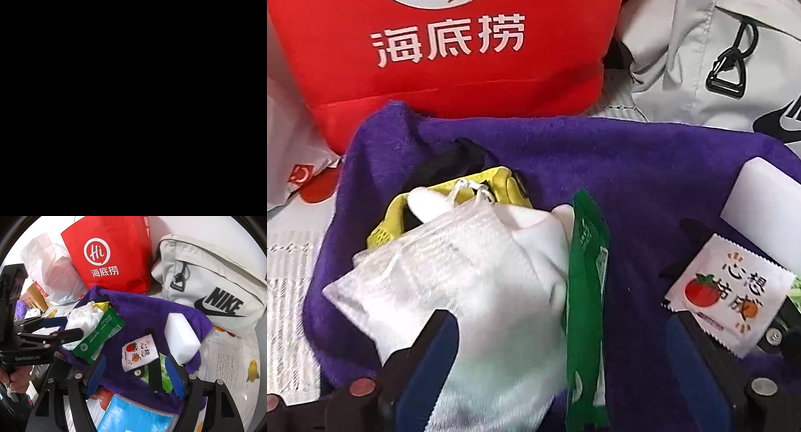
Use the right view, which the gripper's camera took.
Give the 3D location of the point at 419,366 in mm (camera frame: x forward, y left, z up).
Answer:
(84, 31, -39)

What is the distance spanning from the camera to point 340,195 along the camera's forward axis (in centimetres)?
19.7

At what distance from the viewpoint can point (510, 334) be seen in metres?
0.156

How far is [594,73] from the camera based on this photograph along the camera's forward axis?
245 millimetres

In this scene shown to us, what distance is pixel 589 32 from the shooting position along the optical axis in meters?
0.212

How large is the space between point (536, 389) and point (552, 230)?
0.259 ft

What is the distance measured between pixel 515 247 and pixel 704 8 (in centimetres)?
21.6

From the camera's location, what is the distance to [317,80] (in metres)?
0.197

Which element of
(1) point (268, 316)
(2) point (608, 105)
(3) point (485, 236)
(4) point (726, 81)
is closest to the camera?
(3) point (485, 236)

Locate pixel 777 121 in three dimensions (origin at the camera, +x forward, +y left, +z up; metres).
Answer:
(0.239, -0.202, 0.081)

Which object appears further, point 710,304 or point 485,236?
point 710,304

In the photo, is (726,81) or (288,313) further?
(726,81)

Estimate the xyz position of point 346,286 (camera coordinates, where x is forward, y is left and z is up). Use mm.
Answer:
(164, 97, -35)

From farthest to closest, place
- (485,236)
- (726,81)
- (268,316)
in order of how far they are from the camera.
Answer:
(726,81) → (268,316) → (485,236)

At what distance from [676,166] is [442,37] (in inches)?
7.56

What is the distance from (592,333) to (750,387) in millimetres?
109

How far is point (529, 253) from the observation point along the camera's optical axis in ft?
0.551

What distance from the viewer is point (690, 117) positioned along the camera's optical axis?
25.4 cm

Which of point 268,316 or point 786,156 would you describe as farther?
point 786,156

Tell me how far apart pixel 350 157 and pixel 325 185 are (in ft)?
0.174

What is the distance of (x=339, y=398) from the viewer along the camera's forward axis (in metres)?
0.067

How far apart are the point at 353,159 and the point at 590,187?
164mm

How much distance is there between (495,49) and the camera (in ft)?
0.688
